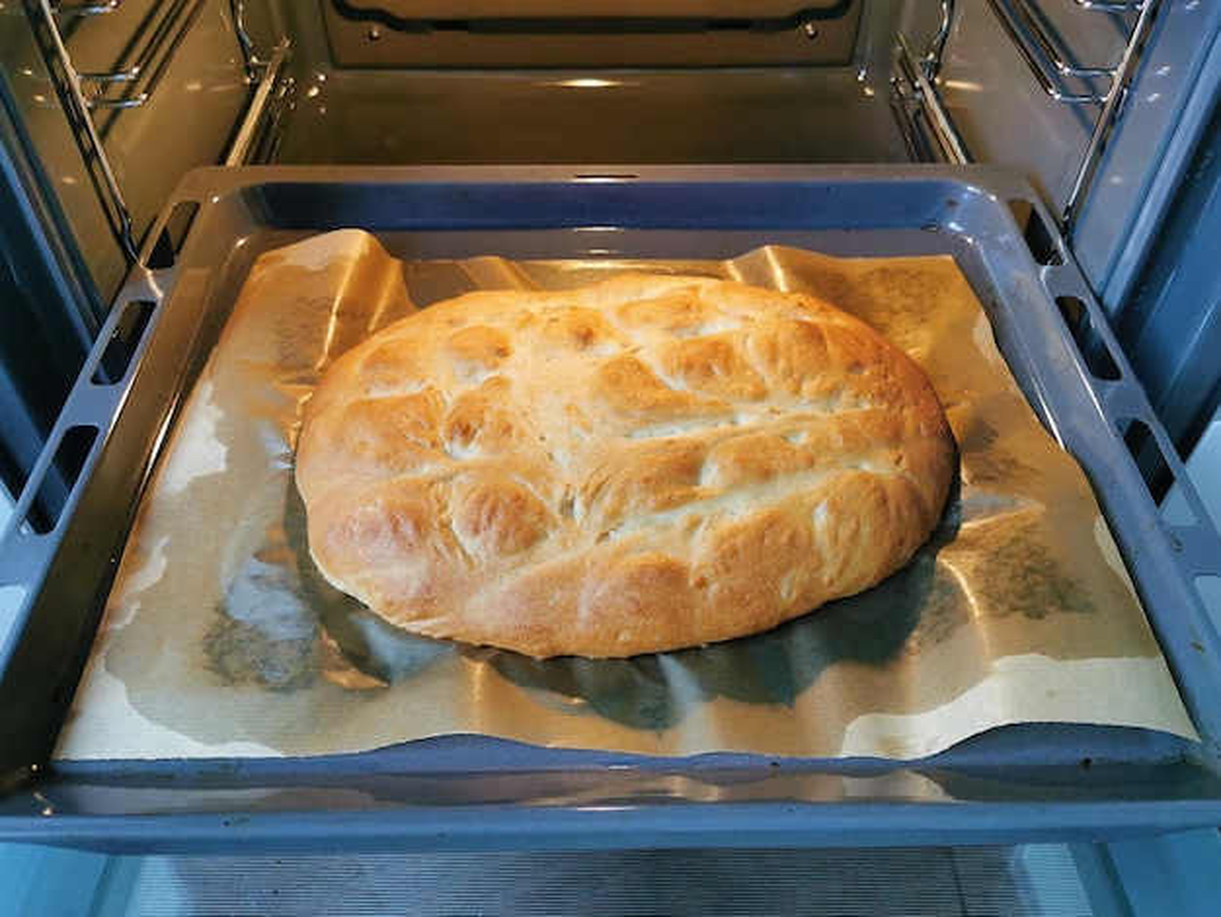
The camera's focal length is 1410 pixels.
[request] distance the loaf of bread at 619,463 and the parchment paper at 775,691
No need to be exact.
[reply] 0.10 meters
[request] Which is the bigger of the two objects in reality, the loaf of bread or the parchment paper at 775,691?
[reply] the parchment paper
[request] Range to the loaf of bread? No need to be exact.
[reply] 0.52 meters
